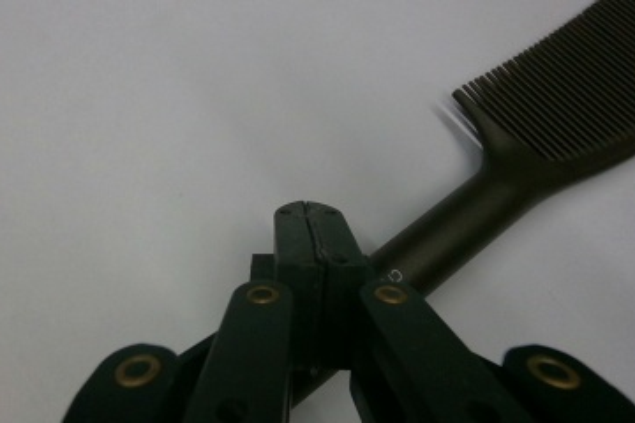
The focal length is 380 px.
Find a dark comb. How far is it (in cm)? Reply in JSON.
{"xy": [554, 108], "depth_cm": 13.3}
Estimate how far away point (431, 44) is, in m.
0.15
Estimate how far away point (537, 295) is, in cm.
11.9
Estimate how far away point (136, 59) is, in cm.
14.4
